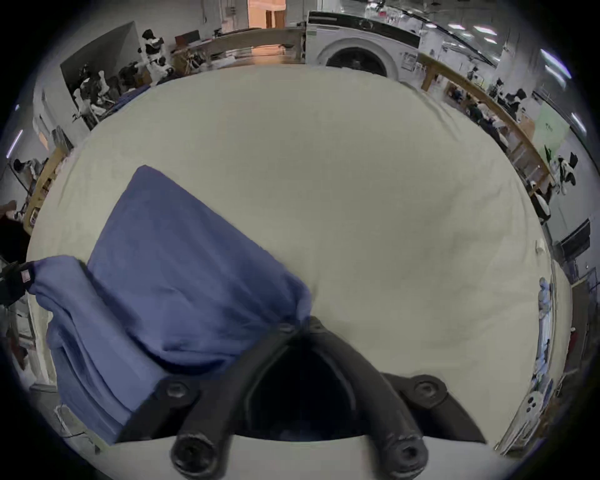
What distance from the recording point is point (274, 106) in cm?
25.1

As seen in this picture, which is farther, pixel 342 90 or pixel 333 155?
pixel 342 90

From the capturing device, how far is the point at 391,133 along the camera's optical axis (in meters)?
0.245

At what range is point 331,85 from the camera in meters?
0.272

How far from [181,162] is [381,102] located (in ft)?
1.263

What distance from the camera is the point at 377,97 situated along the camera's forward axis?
26.5 cm

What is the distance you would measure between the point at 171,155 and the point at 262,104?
181 millimetres

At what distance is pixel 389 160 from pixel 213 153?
0.270 metres

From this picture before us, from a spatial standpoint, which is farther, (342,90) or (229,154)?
(342,90)

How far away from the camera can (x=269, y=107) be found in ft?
0.822

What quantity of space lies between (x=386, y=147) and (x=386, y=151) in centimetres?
1.0

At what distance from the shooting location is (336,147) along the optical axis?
0.235 m

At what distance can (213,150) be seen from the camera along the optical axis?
230 millimetres

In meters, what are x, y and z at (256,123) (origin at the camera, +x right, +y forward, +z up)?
(-0.070, 0.242, 0.187)

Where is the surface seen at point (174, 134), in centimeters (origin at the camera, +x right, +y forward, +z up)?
(-23.7, 24.1, 20.0)

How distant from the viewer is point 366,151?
23.5 centimetres

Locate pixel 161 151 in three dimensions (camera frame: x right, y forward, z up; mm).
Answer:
(-256, 234, 164)

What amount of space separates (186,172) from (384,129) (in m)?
0.332

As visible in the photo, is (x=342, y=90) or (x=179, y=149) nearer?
(x=179, y=149)

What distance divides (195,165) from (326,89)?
0.931 feet

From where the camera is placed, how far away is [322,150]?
0.233 metres
